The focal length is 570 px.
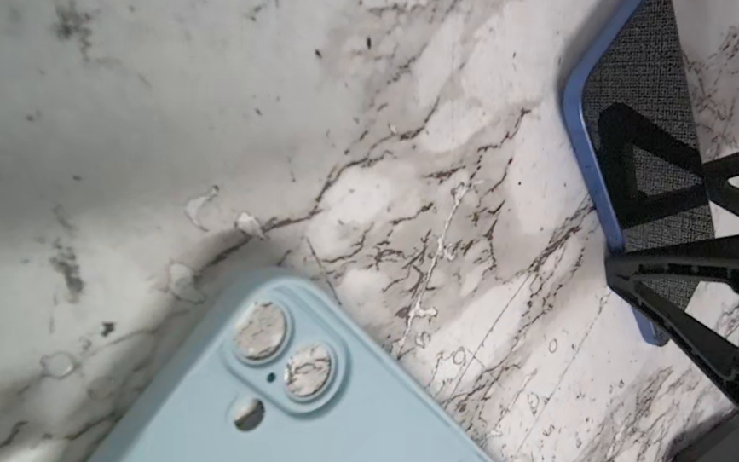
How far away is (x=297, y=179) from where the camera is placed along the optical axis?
5.70 inches

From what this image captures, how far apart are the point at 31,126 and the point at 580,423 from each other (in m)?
0.217

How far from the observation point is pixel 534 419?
0.706ft

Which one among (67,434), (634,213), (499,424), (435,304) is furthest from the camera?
(634,213)

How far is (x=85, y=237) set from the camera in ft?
0.394

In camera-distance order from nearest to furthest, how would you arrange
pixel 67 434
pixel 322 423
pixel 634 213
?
pixel 67 434 < pixel 322 423 < pixel 634 213

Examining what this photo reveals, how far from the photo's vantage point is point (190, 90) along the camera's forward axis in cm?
12.9

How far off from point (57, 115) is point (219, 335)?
1.88 inches

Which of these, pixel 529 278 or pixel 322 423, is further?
pixel 529 278

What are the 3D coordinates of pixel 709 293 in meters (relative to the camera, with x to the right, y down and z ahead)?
(0.196, 0.033, 0.302)

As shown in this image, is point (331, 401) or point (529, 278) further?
point (529, 278)

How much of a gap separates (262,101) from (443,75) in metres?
0.056

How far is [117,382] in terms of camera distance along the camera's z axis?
0.412ft

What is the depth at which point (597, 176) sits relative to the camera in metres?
0.207

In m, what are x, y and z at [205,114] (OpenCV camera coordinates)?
(-0.033, -0.022, 0.131)

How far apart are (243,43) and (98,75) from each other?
0.030 meters

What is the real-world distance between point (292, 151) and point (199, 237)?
2.9cm

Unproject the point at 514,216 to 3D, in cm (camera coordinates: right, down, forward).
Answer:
(5.2, -0.4, 19.5)

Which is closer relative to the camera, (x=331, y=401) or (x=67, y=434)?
(x=67, y=434)

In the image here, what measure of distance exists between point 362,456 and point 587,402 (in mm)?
123

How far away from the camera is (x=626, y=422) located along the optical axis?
0.856ft

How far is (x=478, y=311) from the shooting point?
18.9 cm

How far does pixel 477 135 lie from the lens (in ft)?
0.588
